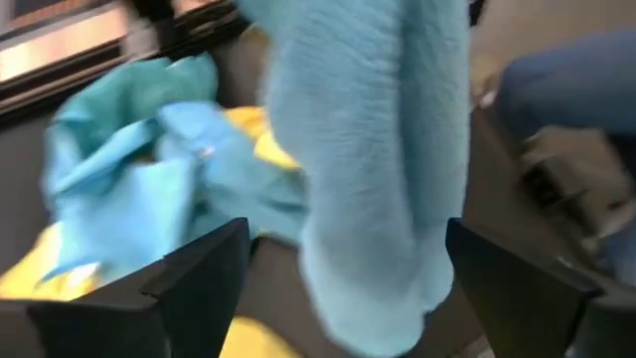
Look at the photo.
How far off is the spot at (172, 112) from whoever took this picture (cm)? 37.5
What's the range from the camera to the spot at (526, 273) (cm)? 7.2
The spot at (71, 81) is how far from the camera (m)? 0.522
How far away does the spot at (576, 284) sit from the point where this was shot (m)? 0.063
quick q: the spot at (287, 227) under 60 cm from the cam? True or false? True
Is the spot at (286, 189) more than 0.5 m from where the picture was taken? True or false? False
